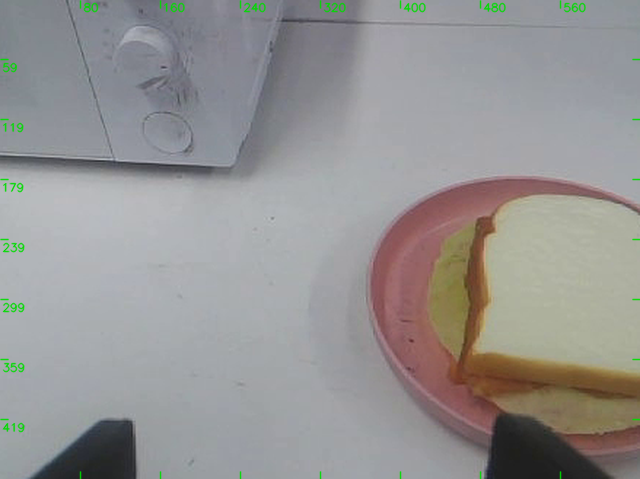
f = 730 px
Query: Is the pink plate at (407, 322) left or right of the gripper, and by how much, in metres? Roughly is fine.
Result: Right: 0.07 m.
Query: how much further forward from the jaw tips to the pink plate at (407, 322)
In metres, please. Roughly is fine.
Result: Roughly 0.31 m.
